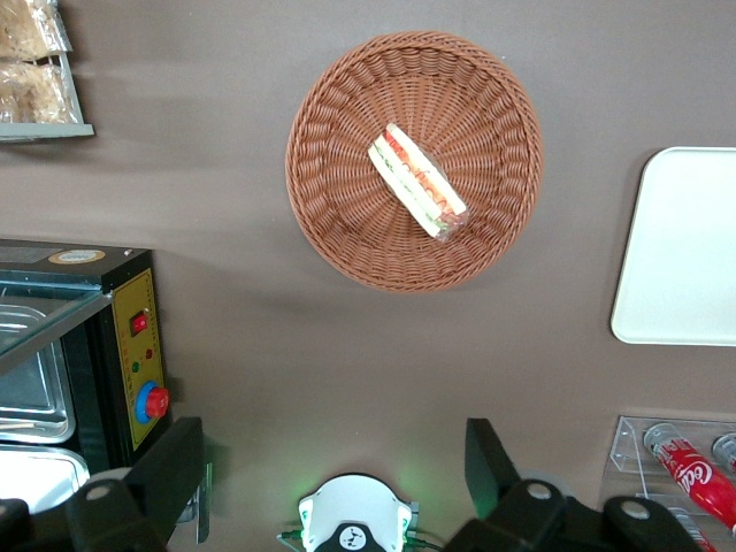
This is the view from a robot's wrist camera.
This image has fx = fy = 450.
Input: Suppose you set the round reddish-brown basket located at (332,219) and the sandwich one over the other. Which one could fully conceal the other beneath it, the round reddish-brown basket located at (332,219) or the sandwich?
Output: the round reddish-brown basket
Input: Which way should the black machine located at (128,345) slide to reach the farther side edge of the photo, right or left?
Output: right
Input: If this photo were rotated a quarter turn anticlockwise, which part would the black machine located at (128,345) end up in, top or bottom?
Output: bottom
